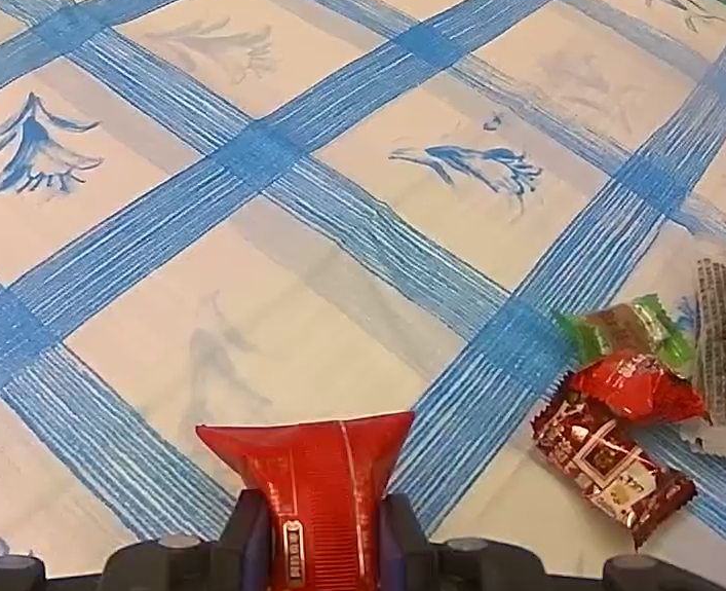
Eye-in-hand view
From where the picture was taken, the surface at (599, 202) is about 288 mm away.
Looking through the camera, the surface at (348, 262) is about 250 mm away.
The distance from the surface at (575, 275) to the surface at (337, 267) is 84 mm.
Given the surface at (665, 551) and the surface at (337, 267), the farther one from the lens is the surface at (337, 267).
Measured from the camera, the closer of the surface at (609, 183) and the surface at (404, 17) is the surface at (609, 183).
